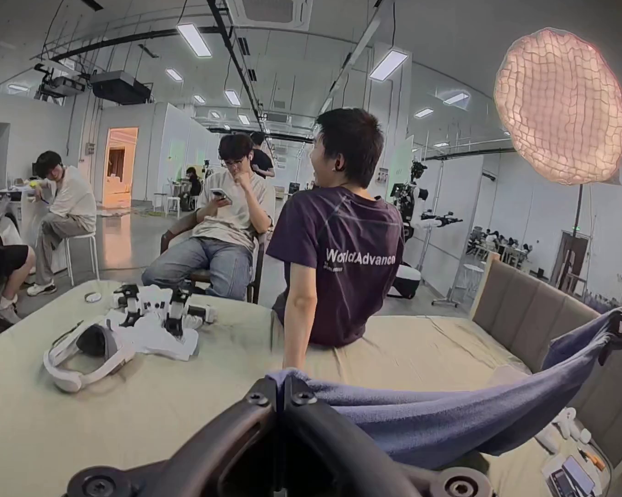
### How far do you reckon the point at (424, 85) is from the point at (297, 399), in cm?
around 794.4 cm

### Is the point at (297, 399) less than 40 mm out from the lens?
no

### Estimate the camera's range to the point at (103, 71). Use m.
around 4.145 m

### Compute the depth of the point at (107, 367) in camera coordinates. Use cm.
around 43.3 cm

